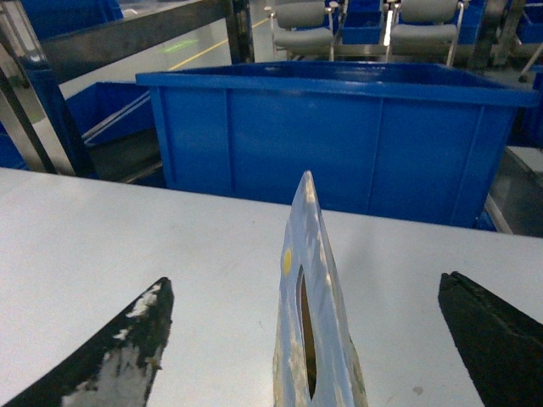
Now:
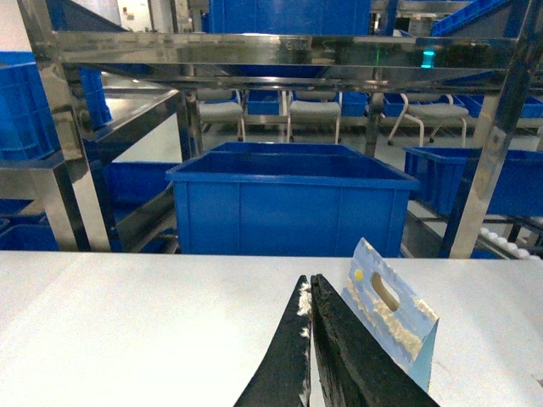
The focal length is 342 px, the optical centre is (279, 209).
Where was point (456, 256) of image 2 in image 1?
out of view
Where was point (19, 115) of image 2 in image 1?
out of view
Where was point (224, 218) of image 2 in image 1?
[210, 142]
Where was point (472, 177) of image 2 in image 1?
out of view
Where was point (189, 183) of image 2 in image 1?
[165, 89]
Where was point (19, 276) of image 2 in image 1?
out of view
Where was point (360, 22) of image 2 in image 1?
out of view
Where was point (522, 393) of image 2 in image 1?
out of view
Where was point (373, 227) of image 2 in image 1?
[436, 171]
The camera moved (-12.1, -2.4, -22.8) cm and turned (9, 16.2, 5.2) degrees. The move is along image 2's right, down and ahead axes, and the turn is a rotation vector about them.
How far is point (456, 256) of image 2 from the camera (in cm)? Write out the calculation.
Match in image 1: out of view, so can't triangulate
Depth ≈ 60.9 cm
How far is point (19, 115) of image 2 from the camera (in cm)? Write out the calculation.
Match in image 1: out of view, so can't triangulate
Depth ≈ 58.0 cm
